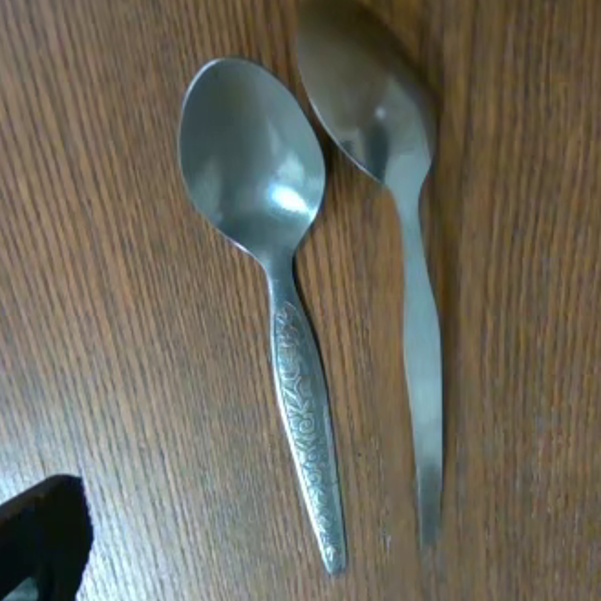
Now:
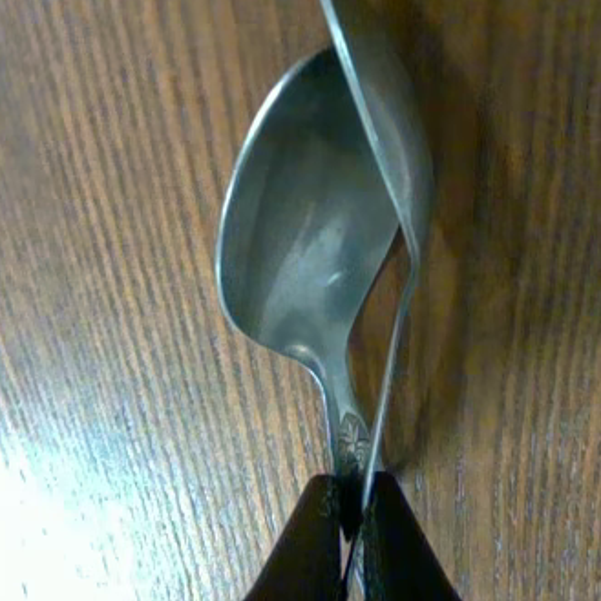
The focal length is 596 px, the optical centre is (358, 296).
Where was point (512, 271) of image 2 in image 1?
[491, 190]
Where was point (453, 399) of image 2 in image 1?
[452, 283]
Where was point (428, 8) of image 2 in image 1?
[435, 13]
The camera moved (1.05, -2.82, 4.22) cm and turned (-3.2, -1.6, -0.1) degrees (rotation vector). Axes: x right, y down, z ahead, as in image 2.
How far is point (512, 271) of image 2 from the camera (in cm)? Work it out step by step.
Same point in image 1: (491, 190)
Lens distortion: small
Corrected for the turn = (491, 190) rotated by (3.2, 1.6, 0.1) degrees = (510, 155)
Disparity in y = 155 - 271 = -116 px
Pixels from centre = 155 - 296 = -141 px
Depth = (focal length · move down - pixels from centre · move ahead) / disparity = (596 · (-2.82) - (-141) · 4.22) / (-116) = (-1680.72 - (-595.02)) / (-116) = -1085.7 / (-116) = 9.4 cm
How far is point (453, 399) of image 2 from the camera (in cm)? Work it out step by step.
Same point in image 1: (452, 283)
Lens distortion: small
Corrected for the turn = (452, 283) rotated by (3.2, 1.6, 0.1) degrees = (469, 250)
Disparity in y = 250 - 399 = -149 px
Pixels from centre = 250 - 296 = -46 px
Depth = (focal length · move down - pixels from centre · move ahead) / disparity = (596 · (-2.82) - (-46) · 4.22) / (-149) = (-1680.72 - (-194.12)) / (-149) = -1486.6 / (-149) = 10.0 cm
